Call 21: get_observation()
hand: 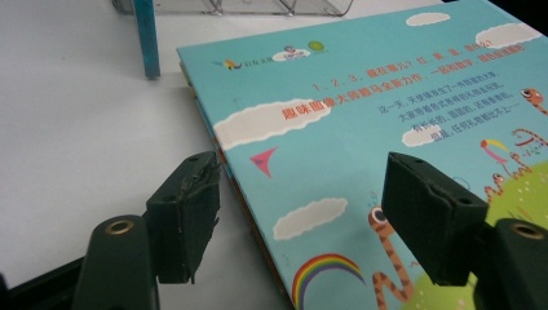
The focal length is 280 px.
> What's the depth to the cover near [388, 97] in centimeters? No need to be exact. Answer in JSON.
{"result_cm": 16}
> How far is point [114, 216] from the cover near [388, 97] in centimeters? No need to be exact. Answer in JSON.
{"result_cm": 15}
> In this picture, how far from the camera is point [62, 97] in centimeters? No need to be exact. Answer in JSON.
{"result_cm": 14}
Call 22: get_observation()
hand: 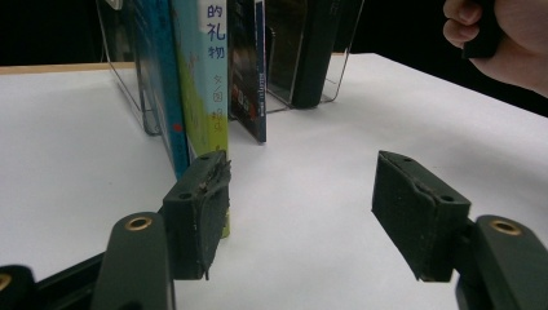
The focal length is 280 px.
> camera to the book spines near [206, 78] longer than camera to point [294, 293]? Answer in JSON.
{"result": false}
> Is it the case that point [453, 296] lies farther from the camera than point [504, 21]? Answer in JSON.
{"result": false}
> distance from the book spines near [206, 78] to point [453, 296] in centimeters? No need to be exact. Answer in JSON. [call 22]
{"result_cm": 18}
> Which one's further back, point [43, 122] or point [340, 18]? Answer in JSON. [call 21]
{"result": "point [340, 18]"}
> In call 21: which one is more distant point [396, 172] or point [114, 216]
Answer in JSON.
{"result": "point [114, 216]"}
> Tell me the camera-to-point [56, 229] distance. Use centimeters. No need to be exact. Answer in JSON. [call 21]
{"result_cm": 10}
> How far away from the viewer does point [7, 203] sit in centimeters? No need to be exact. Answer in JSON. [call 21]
{"result_cm": 11}
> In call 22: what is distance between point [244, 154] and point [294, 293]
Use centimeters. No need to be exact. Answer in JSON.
{"result_cm": 13}
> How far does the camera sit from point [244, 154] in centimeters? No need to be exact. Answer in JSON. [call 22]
{"result_cm": 24}
